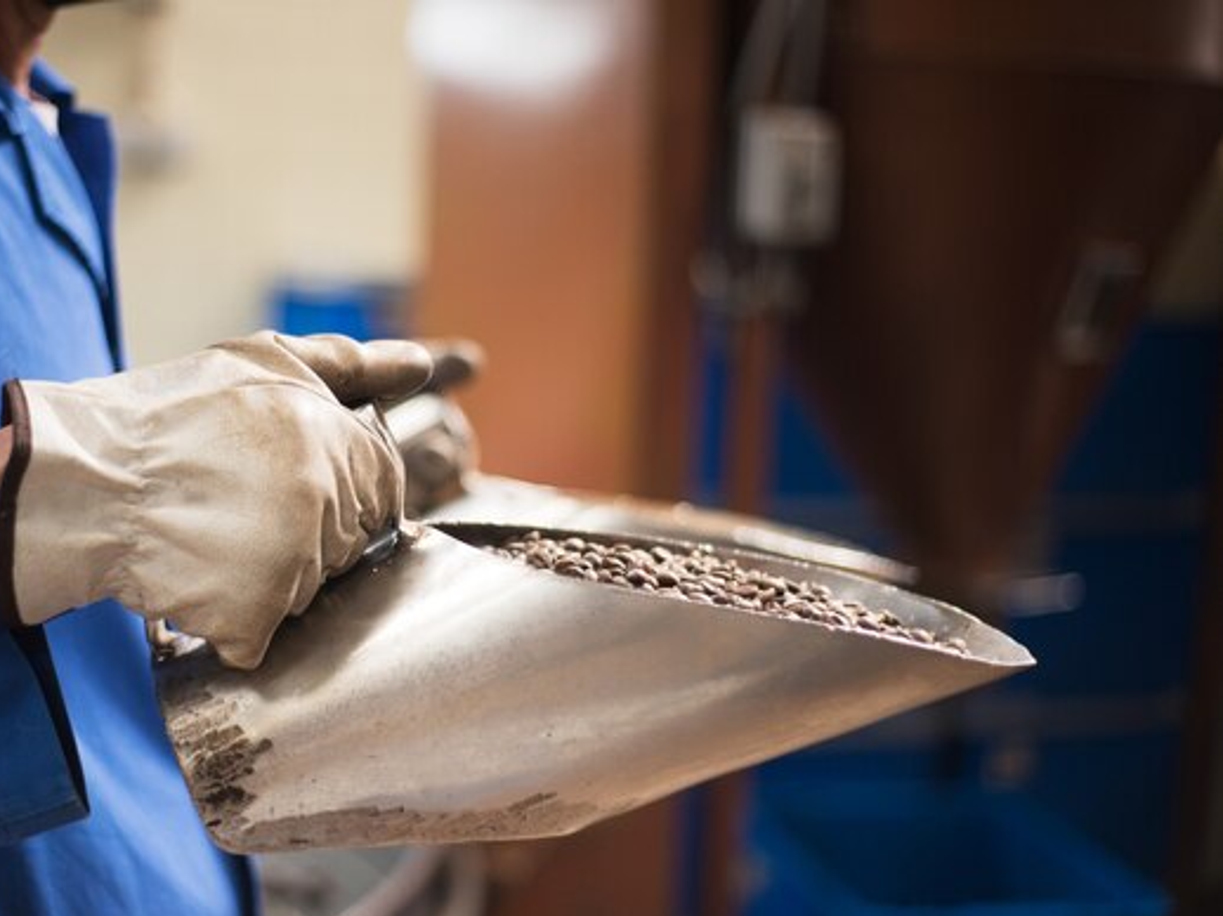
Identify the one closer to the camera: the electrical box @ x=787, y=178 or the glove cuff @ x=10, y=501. glove cuff
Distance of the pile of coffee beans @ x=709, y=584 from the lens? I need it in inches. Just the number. 46.0
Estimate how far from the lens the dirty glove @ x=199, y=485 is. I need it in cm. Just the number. 105.7
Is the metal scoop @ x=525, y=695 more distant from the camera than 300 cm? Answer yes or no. no
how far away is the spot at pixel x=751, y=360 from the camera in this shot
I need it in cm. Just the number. 221.8
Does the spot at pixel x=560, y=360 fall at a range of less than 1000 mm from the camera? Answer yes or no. no
